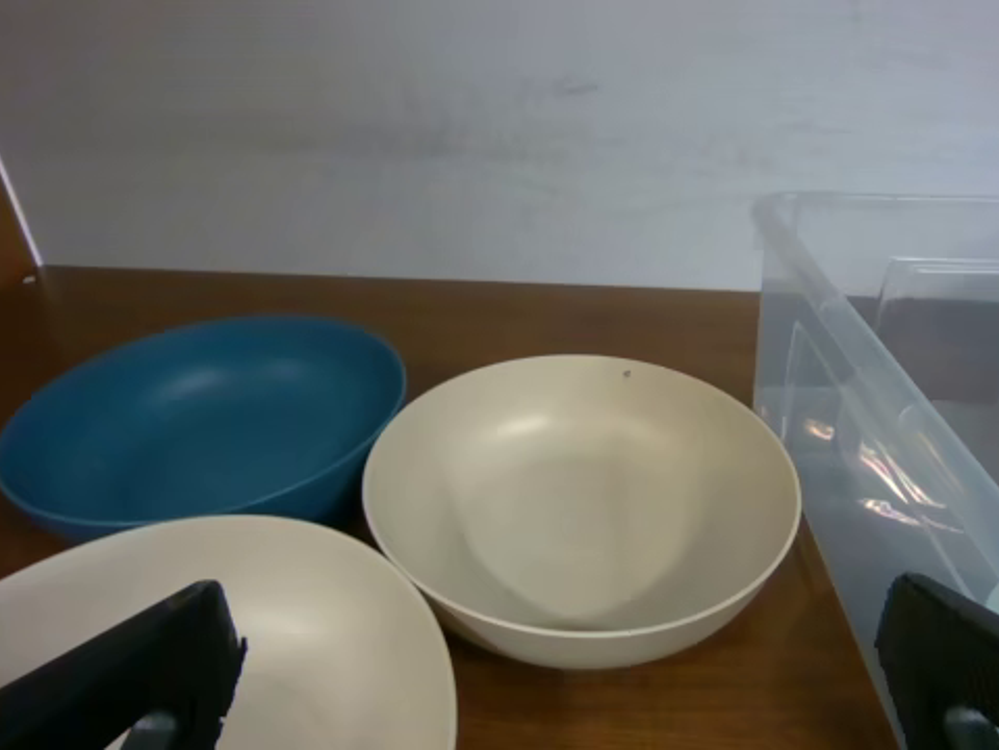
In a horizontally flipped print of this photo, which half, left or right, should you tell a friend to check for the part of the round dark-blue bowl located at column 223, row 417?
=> Right.
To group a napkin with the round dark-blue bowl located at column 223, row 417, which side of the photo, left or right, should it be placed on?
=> Left.
